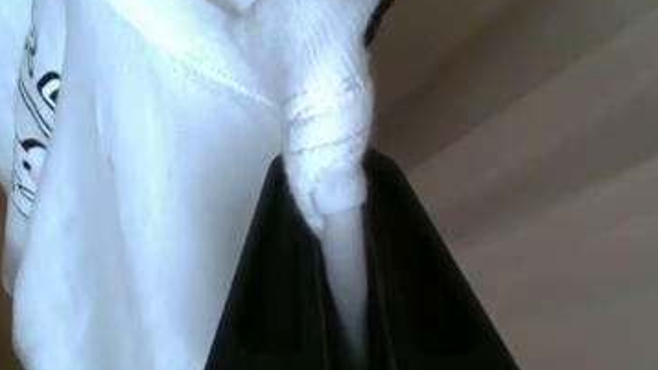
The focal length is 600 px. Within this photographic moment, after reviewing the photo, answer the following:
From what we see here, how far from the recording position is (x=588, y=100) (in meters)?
0.781

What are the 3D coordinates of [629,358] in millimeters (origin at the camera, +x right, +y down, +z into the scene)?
(504, 291, 1015)

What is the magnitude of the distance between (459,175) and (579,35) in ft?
1.099

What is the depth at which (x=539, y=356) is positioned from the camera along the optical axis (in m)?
1.163

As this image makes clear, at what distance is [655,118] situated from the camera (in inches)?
28.69

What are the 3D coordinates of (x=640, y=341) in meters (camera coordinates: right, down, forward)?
(0.507, 0.256, 0.987)

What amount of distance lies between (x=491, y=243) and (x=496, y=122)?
0.260 metres

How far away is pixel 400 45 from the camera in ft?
3.055

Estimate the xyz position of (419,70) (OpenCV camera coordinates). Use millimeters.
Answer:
(141, -179, 938)

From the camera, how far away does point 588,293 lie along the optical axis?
998mm

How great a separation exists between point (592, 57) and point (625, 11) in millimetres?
76

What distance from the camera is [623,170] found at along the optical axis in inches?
31.84

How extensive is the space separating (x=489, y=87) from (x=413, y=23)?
147 millimetres

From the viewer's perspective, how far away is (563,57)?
2.524 feet

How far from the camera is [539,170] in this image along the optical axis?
35.57 inches

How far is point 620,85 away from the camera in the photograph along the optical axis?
29.02 inches

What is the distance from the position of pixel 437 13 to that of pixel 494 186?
0.301 m

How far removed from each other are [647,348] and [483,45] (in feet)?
1.869
